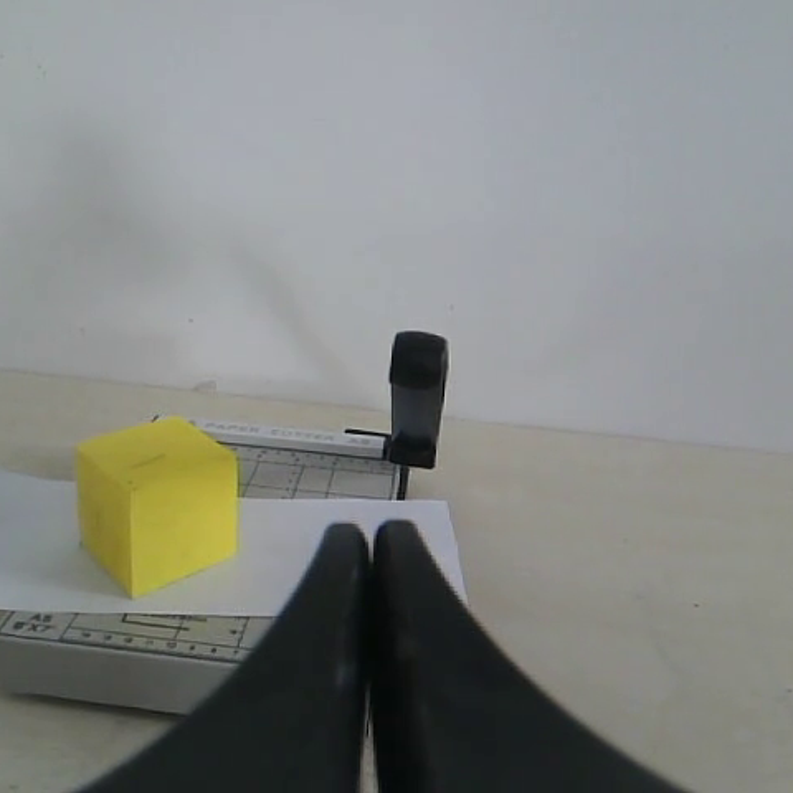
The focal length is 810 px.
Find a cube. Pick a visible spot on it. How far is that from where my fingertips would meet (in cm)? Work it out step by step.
Where the fingertips would meet: pixel (372, 576), depth ≈ 12.0 cm
Cube: pixel (156, 483), depth ≈ 39.5 cm
Forward = object depth - fingertip depth = 39.5 - 12.0 = 27.5 cm
Right of the fingertips ≈ -10.6 cm
Down from the fingertips ≈ 2.8 cm
Distance = √(forward² + right² + down²) = √(27.5² + (-10.6)² + 2.8²) = 29.6 cm
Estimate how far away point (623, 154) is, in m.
0.59
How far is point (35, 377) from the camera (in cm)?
72.6
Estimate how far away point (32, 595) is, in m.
0.41
